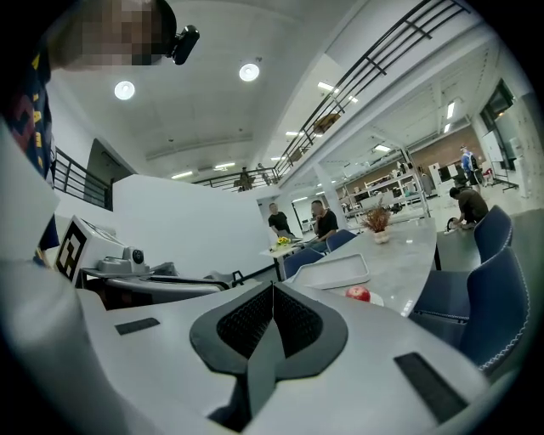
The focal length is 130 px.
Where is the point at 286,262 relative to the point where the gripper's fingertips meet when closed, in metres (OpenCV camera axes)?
(0.103, 0.254, 0.816)

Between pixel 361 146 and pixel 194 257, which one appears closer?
pixel 194 257

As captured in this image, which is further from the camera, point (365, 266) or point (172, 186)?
point (172, 186)

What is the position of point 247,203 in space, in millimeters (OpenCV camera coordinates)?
(-719, -489, 3599)

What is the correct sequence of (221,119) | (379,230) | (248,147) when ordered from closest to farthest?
1. (379,230)
2. (221,119)
3. (248,147)

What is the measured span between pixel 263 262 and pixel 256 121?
19.585ft

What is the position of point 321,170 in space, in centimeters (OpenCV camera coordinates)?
(134.9, -139.7, 330.7)

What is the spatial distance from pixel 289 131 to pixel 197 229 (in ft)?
19.30

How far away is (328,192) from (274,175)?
10.095ft

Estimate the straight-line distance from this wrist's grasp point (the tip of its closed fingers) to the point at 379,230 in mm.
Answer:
902

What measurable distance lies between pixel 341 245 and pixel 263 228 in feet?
8.89

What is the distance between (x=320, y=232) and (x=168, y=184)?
354.6cm

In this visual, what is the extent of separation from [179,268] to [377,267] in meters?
3.28

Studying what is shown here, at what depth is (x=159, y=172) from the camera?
5.53 metres

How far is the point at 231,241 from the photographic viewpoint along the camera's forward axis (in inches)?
123.36

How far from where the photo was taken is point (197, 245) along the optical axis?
2708 millimetres

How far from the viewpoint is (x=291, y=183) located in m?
4.83

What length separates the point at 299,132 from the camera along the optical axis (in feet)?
11.76

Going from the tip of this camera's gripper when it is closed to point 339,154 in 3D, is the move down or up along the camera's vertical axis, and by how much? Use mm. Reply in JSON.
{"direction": "up", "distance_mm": 2253}

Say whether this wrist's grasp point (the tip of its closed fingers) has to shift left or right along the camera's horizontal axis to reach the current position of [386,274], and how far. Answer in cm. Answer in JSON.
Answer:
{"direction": "right", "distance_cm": 47.2}

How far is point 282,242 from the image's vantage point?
162.5 centimetres

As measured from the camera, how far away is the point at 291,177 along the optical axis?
4.65m

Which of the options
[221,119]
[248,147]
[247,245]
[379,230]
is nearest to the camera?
[379,230]

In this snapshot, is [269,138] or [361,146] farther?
[269,138]

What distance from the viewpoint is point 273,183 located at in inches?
223.56

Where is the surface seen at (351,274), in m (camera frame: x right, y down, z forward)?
(0.363, 0.251, 0.517)

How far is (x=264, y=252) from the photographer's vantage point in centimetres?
184.4
